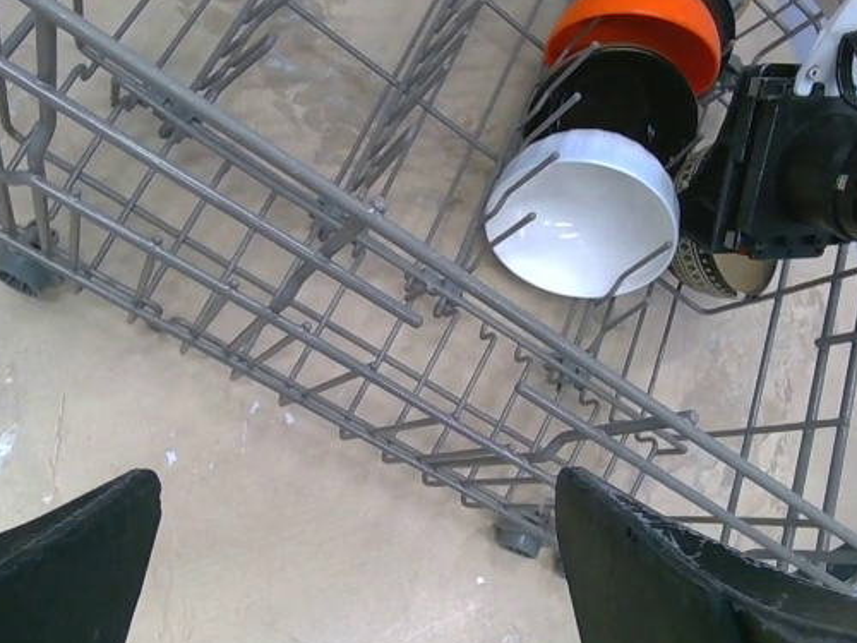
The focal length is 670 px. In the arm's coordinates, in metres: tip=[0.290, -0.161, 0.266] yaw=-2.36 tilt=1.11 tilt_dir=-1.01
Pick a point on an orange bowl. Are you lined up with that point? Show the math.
Orange bowl: pixel (645, 9)
Where the gripper would land if it went straight down: (196, 511)
Error right in the picture ≈ 0.229 m
Error up in the picture ≈ 0.300 m
Picture right, in the arm's axes = (cos(yaw), sin(yaw)) = (cos(-2.36), sin(-2.36)) = (-0.710, -0.704)
Picture up, in the arm's axes = (-sin(yaw), cos(yaw)) = (0.704, -0.710)
Move = error right × picture right + error up × picture up = 0.229 × (-0.710, -0.704) + 0.300 × (0.704, -0.710) = (0.049, -0.374) m
New position = tip + move = (0.290, -0.161) + (0.049, -0.374) = (0.339, -0.535) m
Length of the move = √(0.049² + (-0.374)²) = 0.377 m
Lined up (within 0.02 m)? 0.377 ≥ 0.02, so no
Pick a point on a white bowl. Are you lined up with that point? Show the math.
White bowl: pixel (607, 210)
Where the gripper would land if it went straight down: (196, 511)
Error right in the picture ≈ 0.223 m
Error up in the picture ≈ 0.182 m
Picture right, in the arm's axes = (cos(yaw), sin(yaw)) = (cos(-2.36), sin(-2.36)) = (-0.710, -0.704)
Picture up, in the arm's axes = (-sin(yaw), cos(yaw)) = (0.704, -0.710)
Move = error right × picture right + error up × picture up = 0.223 × (-0.710, -0.704) + 0.182 × (0.704, -0.710) = (-0.030, -0.286) m
New position = tip + move = (0.290, -0.161) + (-0.030, -0.286) = (0.260, -0.447) m
Length of the move = √((-0.030)² + (-0.286)²) = 0.288 m
Lined up (within 0.02 m)? 0.288 ≥ 0.02, so no
